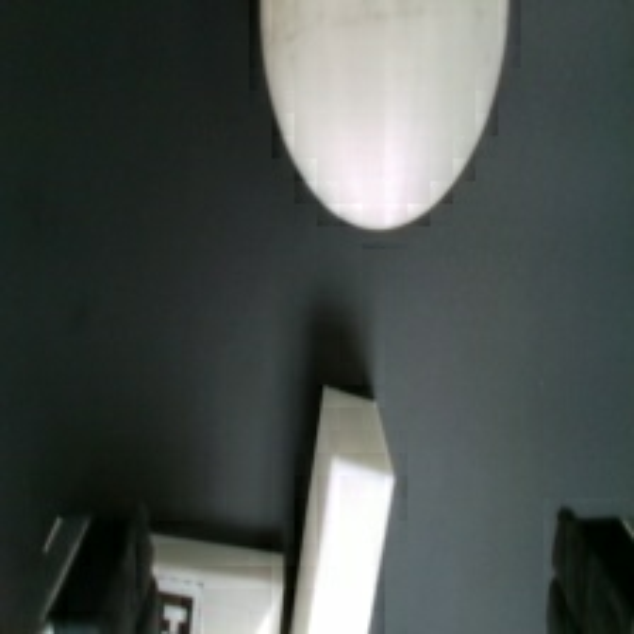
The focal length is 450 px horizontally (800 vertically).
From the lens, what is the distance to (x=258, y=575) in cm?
17.0

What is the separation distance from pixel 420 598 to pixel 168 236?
0.424 ft

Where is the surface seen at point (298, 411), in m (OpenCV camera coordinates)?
(-0.009, 0.021, 0.167)

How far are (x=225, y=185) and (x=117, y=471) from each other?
0.073 metres

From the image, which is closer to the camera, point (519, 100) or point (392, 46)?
point (392, 46)

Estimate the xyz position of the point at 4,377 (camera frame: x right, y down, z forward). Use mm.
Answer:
(-111, 13, 156)

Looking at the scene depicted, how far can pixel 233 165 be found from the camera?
0.148 metres

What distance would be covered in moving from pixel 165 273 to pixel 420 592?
125 millimetres

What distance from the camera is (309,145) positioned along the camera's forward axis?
0.344 feet

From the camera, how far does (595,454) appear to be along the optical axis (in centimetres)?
18.0

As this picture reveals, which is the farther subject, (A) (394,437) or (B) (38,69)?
(A) (394,437)

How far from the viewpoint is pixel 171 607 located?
0.163m

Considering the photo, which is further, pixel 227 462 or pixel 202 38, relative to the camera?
pixel 227 462

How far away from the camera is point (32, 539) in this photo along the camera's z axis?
0.168 m

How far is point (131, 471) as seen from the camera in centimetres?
16.6

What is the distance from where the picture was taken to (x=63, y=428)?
0.529ft

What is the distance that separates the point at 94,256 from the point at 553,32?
0.518ft

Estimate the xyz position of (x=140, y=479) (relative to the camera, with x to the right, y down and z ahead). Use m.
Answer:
(-0.068, 0.035, 0.167)

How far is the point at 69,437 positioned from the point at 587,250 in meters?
0.192

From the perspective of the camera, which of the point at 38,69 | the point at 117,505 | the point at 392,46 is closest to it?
the point at 392,46

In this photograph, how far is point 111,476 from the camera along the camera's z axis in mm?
166

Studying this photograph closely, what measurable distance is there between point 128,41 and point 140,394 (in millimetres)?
68

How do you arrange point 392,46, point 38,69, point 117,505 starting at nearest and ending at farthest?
point 392,46
point 38,69
point 117,505
